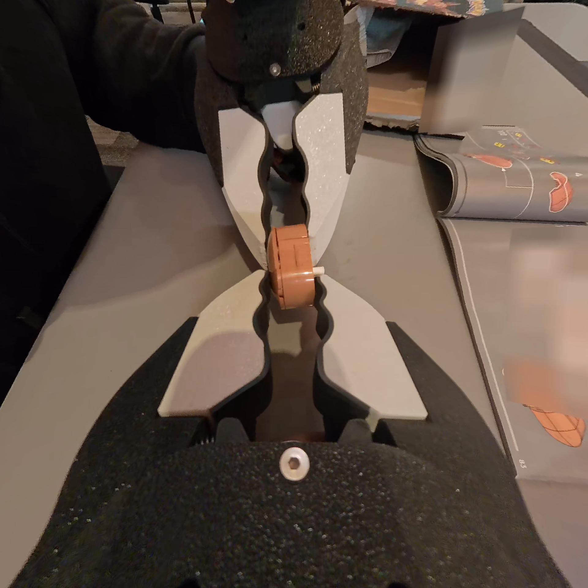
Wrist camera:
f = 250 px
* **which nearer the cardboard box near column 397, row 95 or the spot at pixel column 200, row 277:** the spot at pixel column 200, row 277
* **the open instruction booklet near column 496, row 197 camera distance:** 20 centimeters
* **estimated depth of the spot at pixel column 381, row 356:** 8 centimeters
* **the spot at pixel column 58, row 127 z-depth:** 18 centimeters
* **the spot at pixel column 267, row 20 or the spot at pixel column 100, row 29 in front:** the spot at pixel column 267, row 20
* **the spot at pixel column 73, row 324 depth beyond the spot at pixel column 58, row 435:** 3 centimeters
